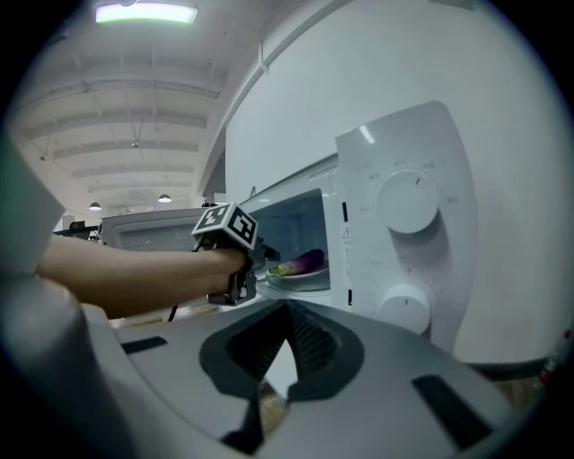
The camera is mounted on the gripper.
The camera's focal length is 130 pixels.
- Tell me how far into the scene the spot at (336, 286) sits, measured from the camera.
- about 15.4 centimetres
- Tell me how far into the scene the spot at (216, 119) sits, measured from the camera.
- about 180.2 centimetres
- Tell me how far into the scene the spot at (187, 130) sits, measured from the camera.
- about 268.5 centimetres
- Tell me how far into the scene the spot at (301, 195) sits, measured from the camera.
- about 18.3 centimetres
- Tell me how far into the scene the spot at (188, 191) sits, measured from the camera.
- about 533.2 centimetres
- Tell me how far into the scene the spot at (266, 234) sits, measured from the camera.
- about 45.0 centimetres
